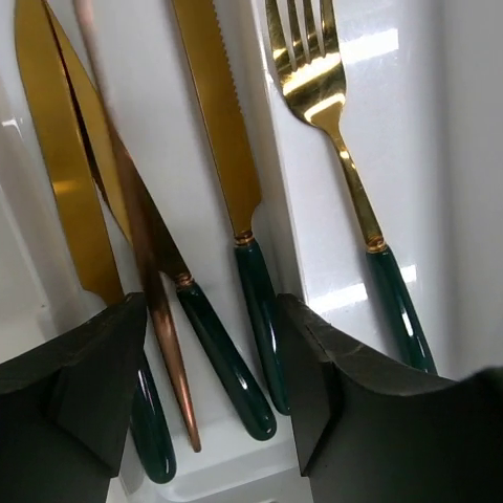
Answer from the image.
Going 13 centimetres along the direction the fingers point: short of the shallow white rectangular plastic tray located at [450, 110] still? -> no
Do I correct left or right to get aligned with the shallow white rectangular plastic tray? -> right
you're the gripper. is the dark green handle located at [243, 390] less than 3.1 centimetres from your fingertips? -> no
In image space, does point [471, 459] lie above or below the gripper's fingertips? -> below
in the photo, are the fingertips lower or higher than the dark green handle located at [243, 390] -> higher
